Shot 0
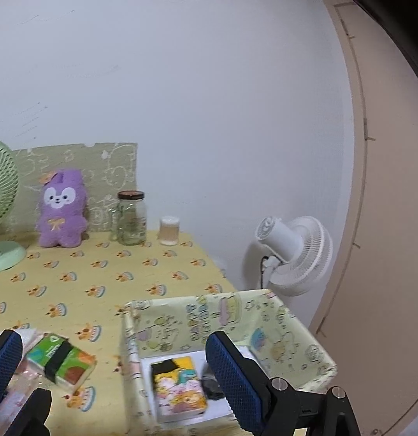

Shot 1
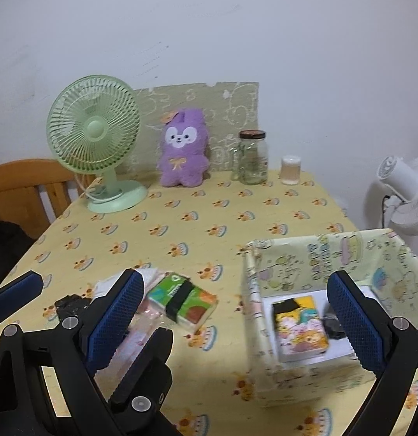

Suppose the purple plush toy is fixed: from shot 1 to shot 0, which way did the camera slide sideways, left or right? Right.
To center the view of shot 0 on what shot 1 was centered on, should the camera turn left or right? Left.
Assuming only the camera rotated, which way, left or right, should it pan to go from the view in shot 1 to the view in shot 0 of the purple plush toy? Right.
